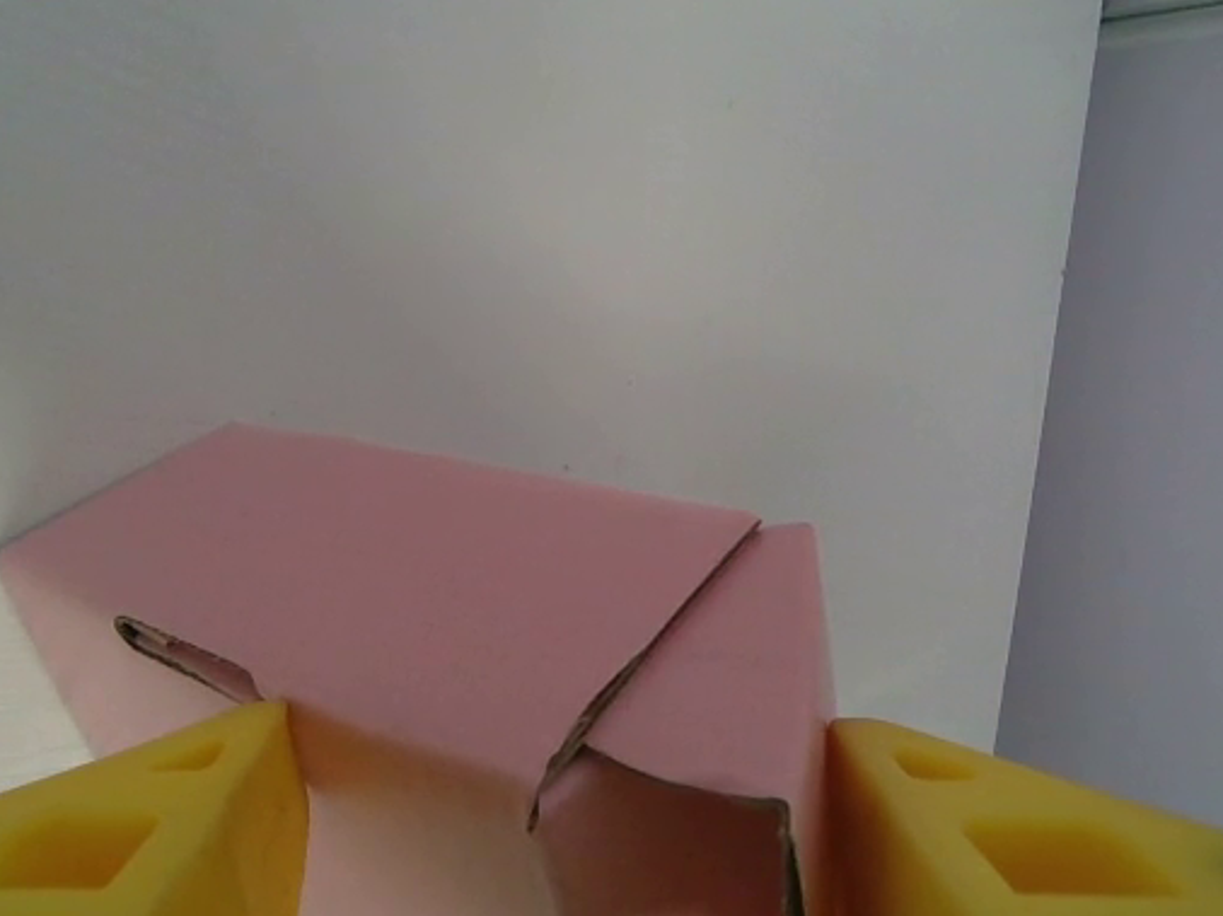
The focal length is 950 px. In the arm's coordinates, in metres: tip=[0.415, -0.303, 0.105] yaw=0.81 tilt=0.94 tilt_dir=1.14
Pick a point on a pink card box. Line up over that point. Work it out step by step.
Pink card box: pixel (421, 583)
Going straight down, the gripper lands at: (118, 566)
Gap right in the picture ≈ -0.001 m
Gap up in the picture ≈ 0.014 m
Picture right, in the arm's axes = (cos(yaw), sin(yaw)) = (cos(0.81), sin(0.81)) = (0.689, 0.724)
Picture up, in the arm's axes = (-sin(yaw), cos(yaw)) = (-0.724, 0.689)
Move = gap right × picture right + gap up × picture up = -0.001 × (0.689, 0.724) + 0.014 × (-0.724, 0.689) = (-0.011, 0.009) m
New position = tip + move = (0.415, -0.303) + (-0.011, 0.009) = (0.404, -0.294) m
Length of the move = √((-0.011)² + 0.009²) = 0.014 m
Lined up to begin with (within 0.02 m)? 0.014 < 0.02, so yes
